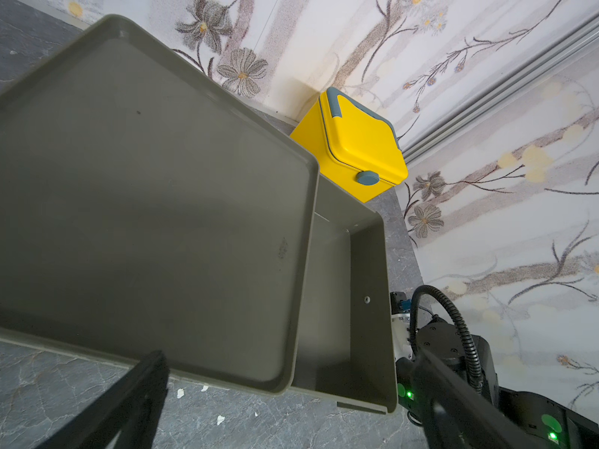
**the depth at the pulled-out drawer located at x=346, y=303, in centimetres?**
About 30.0 cm

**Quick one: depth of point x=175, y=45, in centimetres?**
About 46.7 cm

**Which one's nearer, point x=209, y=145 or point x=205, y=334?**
Point x=205, y=334

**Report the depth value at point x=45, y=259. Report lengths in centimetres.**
About 11.1 cm

